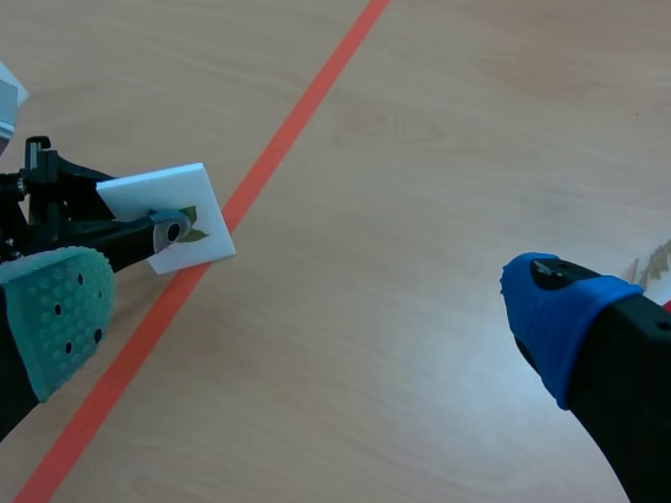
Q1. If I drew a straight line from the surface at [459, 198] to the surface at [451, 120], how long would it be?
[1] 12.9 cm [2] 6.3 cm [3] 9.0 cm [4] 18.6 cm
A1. 3

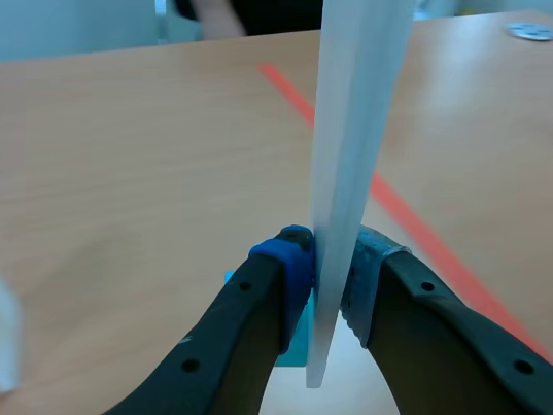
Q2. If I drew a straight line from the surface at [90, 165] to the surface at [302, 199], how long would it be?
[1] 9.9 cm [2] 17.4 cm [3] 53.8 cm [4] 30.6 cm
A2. 2

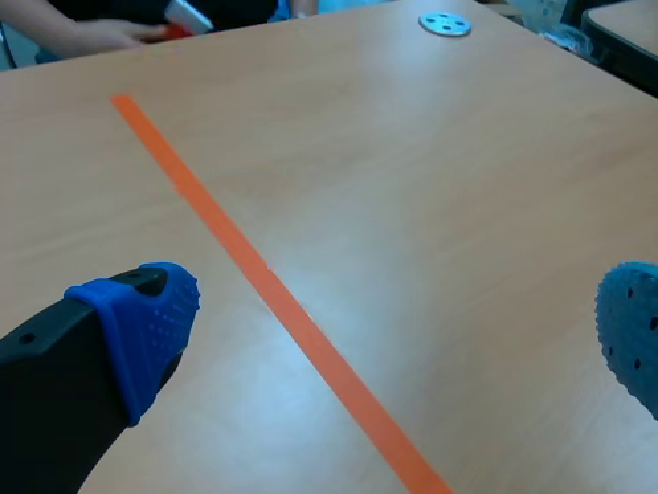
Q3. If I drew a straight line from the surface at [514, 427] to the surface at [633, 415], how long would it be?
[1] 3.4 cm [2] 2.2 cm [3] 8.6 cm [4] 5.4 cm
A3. 3

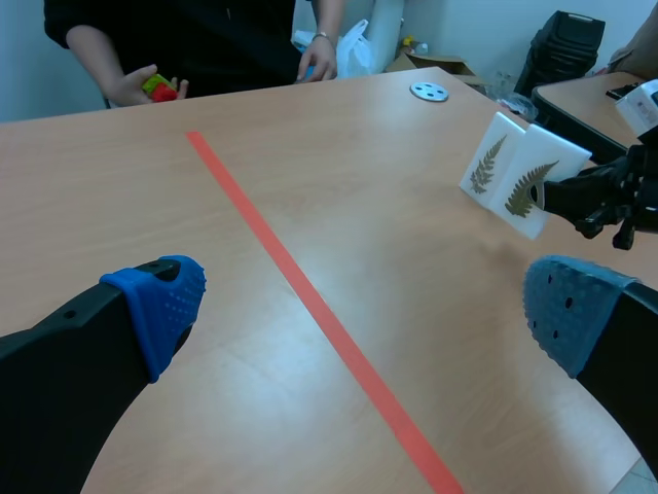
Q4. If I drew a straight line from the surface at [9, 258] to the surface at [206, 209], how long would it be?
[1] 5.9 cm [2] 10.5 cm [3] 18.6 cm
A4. 3

